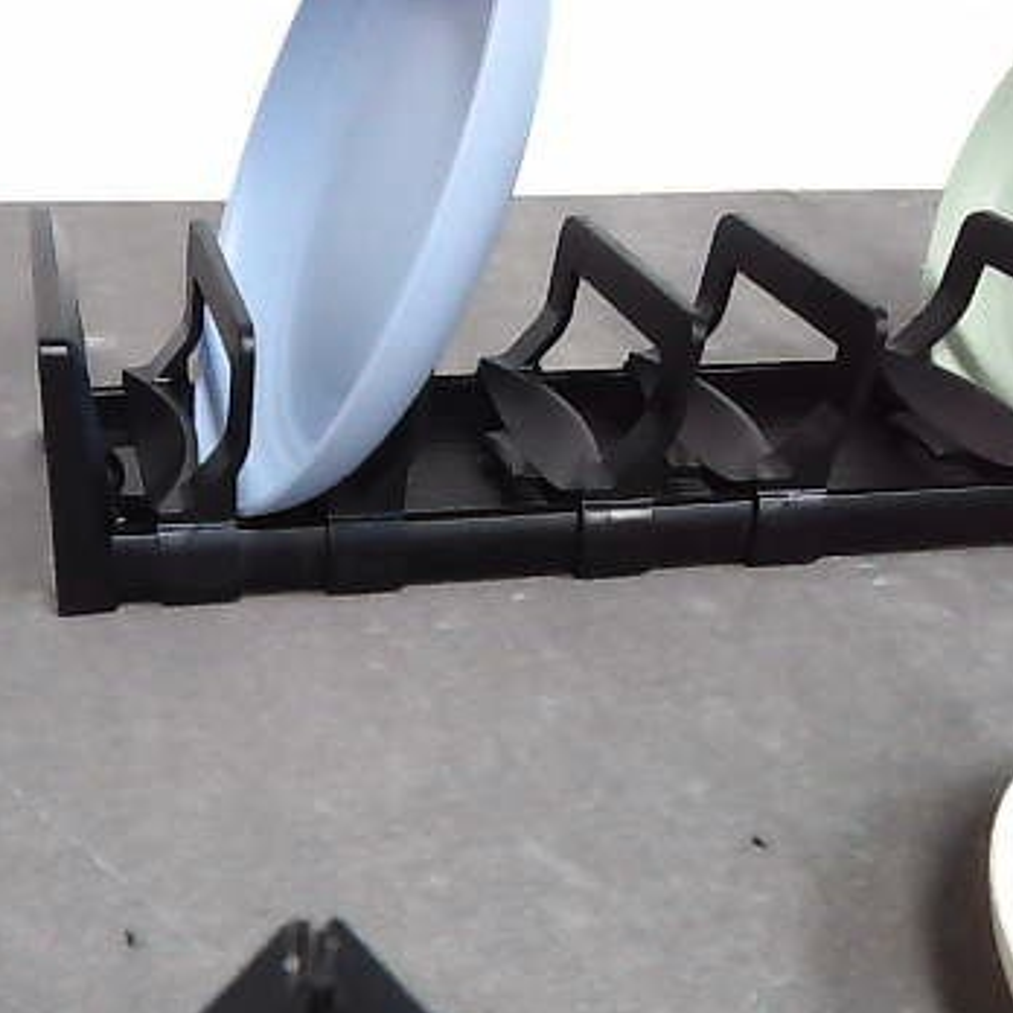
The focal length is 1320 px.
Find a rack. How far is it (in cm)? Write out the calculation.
Location: (662, 461)
Endpoints: (618, 241), (641, 572)
Size in the image = sqrt((641 - 618)^2 + (572 - 241)^2) = 332 px
True size ≈ 10.6 cm
Depth = focal length * true size / size in the image = 1320 * 10.6 / 332 = 42.1 cm
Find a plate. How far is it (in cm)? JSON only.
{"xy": [391, 129], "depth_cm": 40.2}
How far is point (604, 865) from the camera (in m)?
0.302
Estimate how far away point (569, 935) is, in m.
0.283
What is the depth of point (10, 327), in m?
0.544
